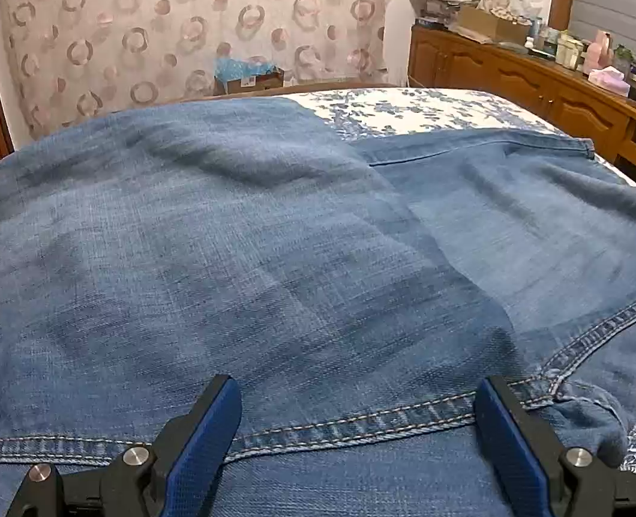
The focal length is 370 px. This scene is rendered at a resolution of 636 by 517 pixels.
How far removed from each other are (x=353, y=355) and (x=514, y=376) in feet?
0.176

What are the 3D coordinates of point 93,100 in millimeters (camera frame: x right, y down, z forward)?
(-1216, -858, 1585)

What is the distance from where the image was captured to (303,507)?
75mm

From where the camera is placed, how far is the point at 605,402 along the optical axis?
0.295 ft

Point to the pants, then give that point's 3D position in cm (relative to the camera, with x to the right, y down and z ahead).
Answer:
(223,276), at (-3.5, 0.6, 13.5)

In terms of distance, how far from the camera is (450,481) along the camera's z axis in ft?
0.249

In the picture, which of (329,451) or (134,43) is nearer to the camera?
(329,451)

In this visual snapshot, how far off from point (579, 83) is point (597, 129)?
191 millimetres

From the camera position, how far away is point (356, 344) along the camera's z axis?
0.114 metres

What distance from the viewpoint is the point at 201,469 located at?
75 mm

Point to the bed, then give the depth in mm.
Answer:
(408, 110), 361 mm

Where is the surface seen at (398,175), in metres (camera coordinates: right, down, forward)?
(0.051, -0.054, 0.232)

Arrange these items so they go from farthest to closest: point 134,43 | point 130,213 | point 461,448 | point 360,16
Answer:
point 360,16
point 134,43
point 130,213
point 461,448

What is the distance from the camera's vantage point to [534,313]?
147mm

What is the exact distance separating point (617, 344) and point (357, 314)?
0.115 meters

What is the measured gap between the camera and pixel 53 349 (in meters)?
0.110

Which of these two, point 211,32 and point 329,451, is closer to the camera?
point 329,451

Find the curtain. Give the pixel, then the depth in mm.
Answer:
(186, 6), 1476 mm

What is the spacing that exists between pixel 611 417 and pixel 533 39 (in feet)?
6.264

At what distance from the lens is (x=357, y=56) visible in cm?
189.0
